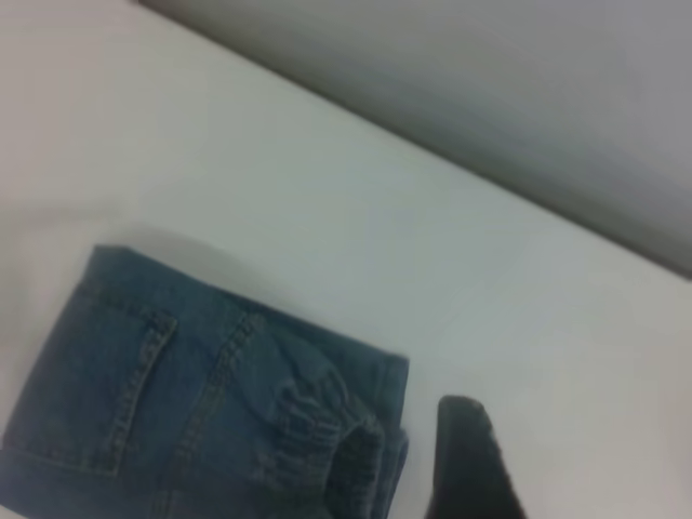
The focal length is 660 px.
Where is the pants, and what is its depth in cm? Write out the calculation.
Pixel: (162, 411)
Endpoints: (26, 382), (406, 382)
Span in the image = 406 - 26 = 380 px
Real span ~ 28.0 cm
Depth = focal length * real span / span in the image = 660 * 28.0 / 380 = 48.6 cm
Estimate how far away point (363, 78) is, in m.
0.629
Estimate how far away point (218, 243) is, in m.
0.550
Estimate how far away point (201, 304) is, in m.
0.465
